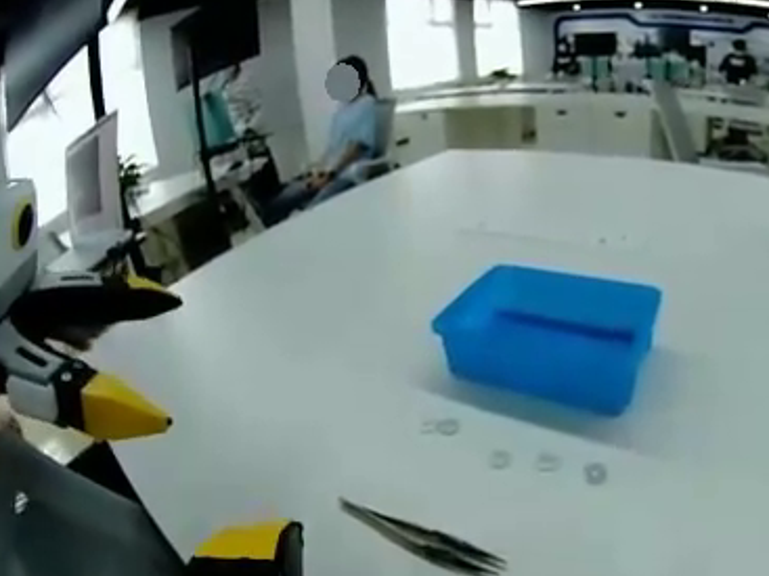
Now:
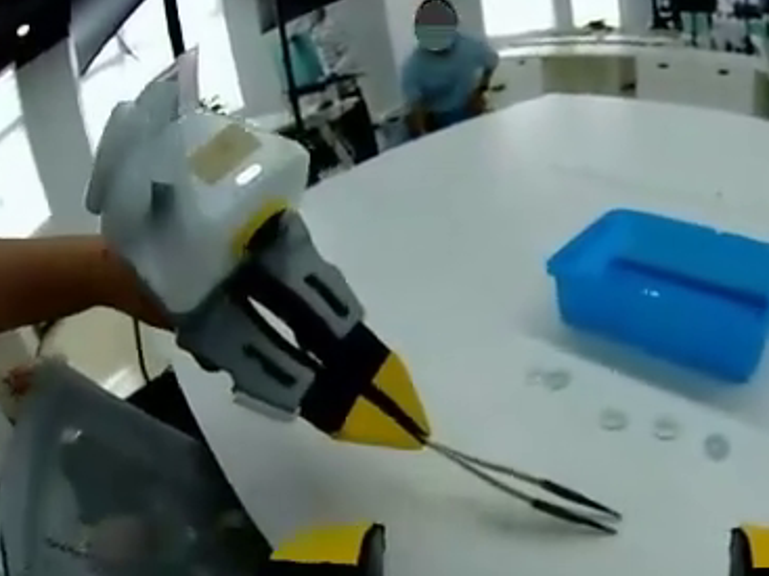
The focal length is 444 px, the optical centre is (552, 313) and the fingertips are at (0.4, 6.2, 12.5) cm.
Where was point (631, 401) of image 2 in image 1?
[516, 440]
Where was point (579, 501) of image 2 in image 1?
[467, 550]
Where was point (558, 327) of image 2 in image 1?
[447, 380]
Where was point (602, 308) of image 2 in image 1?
[485, 360]
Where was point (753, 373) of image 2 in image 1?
[628, 404]
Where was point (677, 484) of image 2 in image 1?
[560, 514]
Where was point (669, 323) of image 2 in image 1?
[548, 366]
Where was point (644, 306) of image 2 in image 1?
[524, 353]
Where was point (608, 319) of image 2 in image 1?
[491, 368]
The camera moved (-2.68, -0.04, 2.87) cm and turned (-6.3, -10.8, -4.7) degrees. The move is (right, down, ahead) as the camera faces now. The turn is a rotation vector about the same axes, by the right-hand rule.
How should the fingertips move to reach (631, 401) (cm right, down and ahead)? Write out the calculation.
In image 1: (516, 440)
Lens distortion: too large to triangulate
Depth by eye: about 28.8 cm
Right of the camera = (x - centre x) * depth / focal length = (631 - 552) * 28.8 / 444 = 5.1 cm
Down from the camera = (y - centre y) * depth / focal length = (401 - 313) * 28.8 / 444 = 5.7 cm
From the fingertips = (right, down, depth) - fingertips = (5.1, 5.7, 28.8) - (0.4, 6.2, 12.5) = (4.7, -0.5, 16.3) cm
If I closed now, would that point be between the fingertips? no
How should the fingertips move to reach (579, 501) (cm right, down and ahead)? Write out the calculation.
In image 1: (467, 550)
Lens distortion: too large to triangulate
Depth by eye: about 22.9 cm
Right of the camera: about 1.5 cm
Down from the camera: about 10.4 cm
From the fingertips = (right, down, depth) - fingertips = (1.5, 10.4, 22.9) - (0.4, 6.2, 12.5) = (1.1, 4.2, 10.4) cm
If I closed now, would that point be between the fingertips? no
